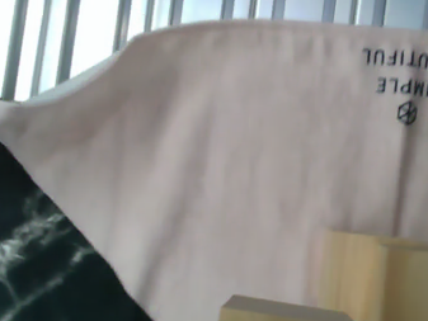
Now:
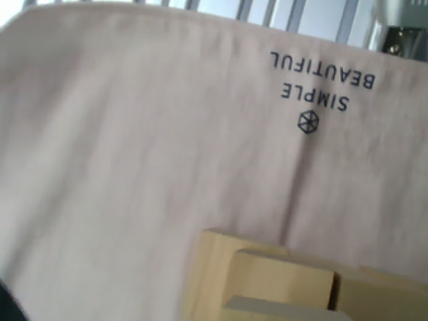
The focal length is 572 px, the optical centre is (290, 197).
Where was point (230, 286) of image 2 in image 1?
[388, 282]
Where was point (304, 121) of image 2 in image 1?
[403, 112]
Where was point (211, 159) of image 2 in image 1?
[317, 161]
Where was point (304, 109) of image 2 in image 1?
[401, 101]
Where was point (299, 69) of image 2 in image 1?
[392, 62]
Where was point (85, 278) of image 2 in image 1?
[213, 290]
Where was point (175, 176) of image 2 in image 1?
[285, 182]
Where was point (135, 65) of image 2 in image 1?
[233, 79]
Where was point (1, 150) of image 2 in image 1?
[117, 178]
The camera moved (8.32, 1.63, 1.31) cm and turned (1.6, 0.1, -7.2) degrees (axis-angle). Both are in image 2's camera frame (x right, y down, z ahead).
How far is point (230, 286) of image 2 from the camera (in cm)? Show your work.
Same point in image 1: (388, 282)
Lens distortion: small
Without the rotation = (388, 282) rotated by (-1.6, -0.1, 7.2) degrees = (375, 310)
Parallax in x = 375 - 230 = 145 px
Pixels from centre = 375 - 290 = 85 px
Depth = (focal length * move right - pixels from centre * move ahead) / parallax = (572 * 8.32 - 85 * 1.31) / 145 = (4759.04 - 111.35) / 145 = 4647.69 / 145 = 32.1 cm
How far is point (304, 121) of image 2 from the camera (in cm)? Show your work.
Same point in image 1: (403, 112)
Lens distortion: small
Without the rotation = (403, 112) rotated by (-1.6, -0.1, 7.2) degrees = (410, 143)
Parallax in x = 410 - 304 = 106 px
Pixels from centre = 410 - 290 = 120 px
Depth = (focal length * move right - pixels from centre * move ahead) / parallax = (572 * 8.32 - 120 * 1.31) / 106 = (4759.04 - 157.2) / 106 = 4601.84 / 106 = 43.4 cm
